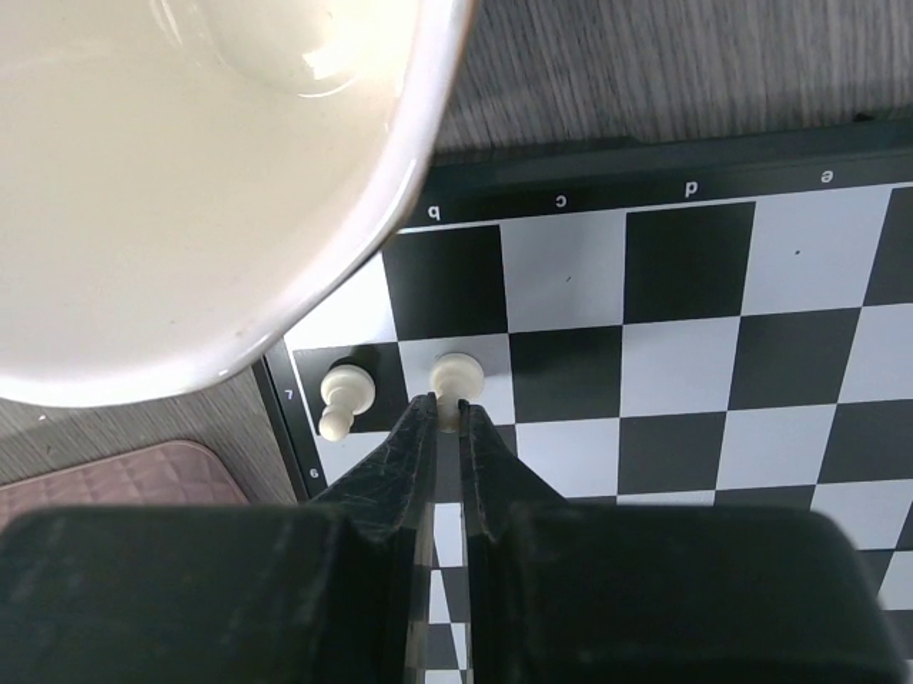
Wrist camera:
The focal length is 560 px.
Q: Quick one: depth of the board located at [682, 317] (mm)?
A: 152 millimetres.
Q: Grasp planning: width of the off-white pawn located at [347, 388] (mm)?
A: 13 millimetres.
Q: What distance separates the board located at [682, 317] from the off-white pawn located at [347, 388] (mm)?
A: 96 millimetres.
